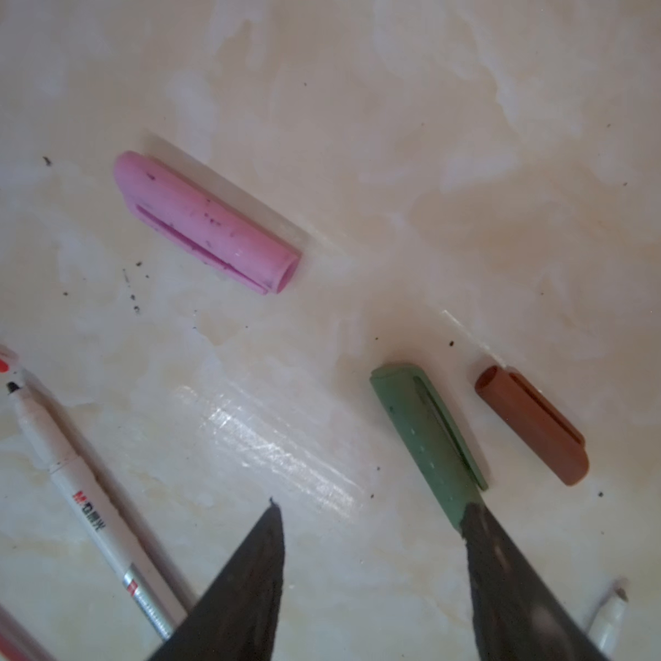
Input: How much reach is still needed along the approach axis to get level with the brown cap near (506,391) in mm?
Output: 31 mm.
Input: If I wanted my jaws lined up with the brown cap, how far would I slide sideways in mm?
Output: Right by 43 mm.
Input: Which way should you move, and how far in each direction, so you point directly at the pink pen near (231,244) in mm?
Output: Left by 41 mm; up by 56 mm.
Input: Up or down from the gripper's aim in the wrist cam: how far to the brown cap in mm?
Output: Up by 15 mm.
